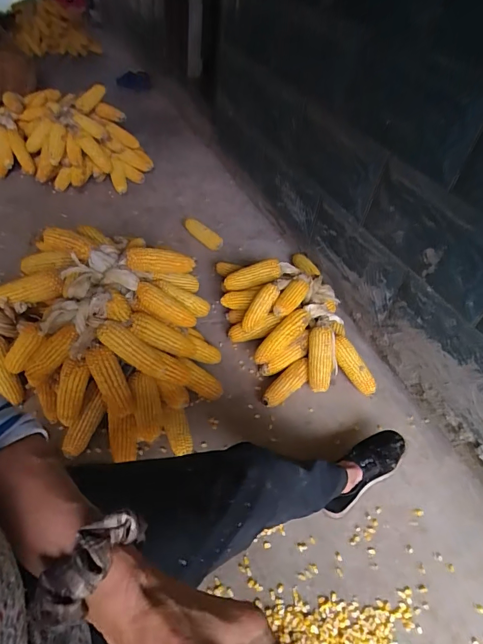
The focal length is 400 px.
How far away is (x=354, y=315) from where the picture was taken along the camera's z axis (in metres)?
1.238

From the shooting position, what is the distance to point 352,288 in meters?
1.203

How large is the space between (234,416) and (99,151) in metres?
1.194

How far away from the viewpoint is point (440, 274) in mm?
879

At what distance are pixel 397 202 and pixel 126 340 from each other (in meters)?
0.700

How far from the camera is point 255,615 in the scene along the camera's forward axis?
251 mm

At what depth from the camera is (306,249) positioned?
1.395 m

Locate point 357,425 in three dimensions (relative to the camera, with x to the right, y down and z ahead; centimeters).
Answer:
(28.7, 25.7, 99.0)

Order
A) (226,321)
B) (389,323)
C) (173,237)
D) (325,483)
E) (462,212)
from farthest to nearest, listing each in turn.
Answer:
(173,237) → (226,321) → (389,323) → (462,212) → (325,483)

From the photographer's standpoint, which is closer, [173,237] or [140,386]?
[140,386]

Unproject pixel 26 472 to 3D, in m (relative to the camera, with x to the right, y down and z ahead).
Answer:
(-0.143, 0.100, 0.265)

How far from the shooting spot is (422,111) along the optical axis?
982mm

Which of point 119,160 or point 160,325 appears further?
point 119,160

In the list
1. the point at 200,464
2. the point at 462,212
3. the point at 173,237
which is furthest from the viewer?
the point at 173,237

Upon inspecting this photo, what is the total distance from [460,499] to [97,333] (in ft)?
2.855

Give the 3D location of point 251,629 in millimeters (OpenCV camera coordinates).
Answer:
(6, 187, 242)

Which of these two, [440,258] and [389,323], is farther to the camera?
[389,323]

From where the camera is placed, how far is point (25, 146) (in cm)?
157.5

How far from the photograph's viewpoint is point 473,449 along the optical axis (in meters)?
0.906

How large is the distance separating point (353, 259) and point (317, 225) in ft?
0.778

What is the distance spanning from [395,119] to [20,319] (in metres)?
1.050

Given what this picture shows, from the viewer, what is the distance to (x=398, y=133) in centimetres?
104.7

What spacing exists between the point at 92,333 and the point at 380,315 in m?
0.741
